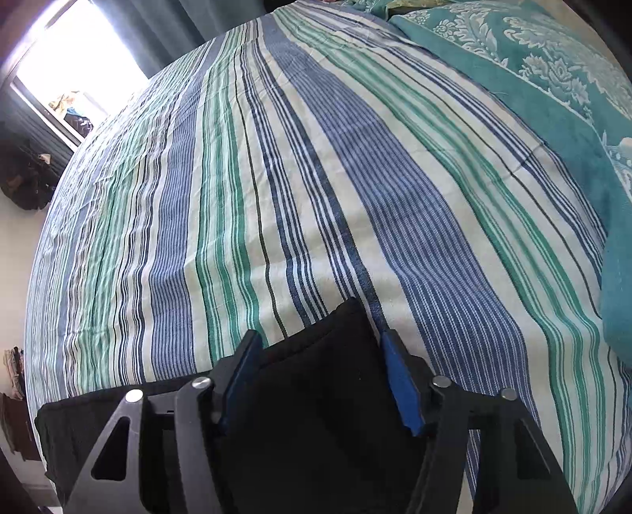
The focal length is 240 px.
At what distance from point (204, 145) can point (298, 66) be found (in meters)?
0.183

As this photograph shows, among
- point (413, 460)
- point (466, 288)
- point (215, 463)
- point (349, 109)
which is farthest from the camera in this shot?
point (349, 109)

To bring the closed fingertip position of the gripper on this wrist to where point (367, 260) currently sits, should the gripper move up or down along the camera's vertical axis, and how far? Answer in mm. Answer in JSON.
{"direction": "up", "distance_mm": 44}

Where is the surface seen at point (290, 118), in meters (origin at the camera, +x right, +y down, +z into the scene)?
(-0.030, -0.162, 0.218)

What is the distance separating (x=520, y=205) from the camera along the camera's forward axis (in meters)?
0.123

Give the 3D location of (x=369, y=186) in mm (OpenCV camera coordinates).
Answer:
(36, -62, 165)

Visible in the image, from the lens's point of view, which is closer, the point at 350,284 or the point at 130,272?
the point at 350,284

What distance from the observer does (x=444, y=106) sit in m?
0.169

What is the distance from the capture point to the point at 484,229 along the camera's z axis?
5.08 inches

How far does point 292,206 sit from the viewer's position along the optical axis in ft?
0.583

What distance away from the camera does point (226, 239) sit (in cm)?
18.5

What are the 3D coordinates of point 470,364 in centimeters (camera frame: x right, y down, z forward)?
(8.3, 5.0, 10.8)

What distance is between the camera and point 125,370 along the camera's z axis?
0.564ft

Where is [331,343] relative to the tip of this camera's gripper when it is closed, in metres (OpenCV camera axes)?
(0.005, 0.003, 0.002)

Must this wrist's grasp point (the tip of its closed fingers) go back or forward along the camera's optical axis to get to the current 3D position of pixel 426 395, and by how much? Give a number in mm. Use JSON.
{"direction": "back", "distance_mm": 60}

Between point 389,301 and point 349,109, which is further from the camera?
point 349,109

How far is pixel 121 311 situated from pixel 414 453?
11.52 inches

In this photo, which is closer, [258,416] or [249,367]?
[249,367]

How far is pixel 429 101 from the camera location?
176 mm

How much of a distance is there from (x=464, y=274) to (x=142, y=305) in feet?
0.886

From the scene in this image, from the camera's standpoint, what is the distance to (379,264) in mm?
144

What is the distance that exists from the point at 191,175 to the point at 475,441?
34.3 cm

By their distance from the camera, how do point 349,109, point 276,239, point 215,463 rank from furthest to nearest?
point 349,109, point 276,239, point 215,463

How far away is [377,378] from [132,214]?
1.120ft

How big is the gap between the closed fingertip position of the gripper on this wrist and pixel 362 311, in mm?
28

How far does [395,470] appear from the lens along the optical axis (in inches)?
3.80

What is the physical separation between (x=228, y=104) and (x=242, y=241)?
0.246 m
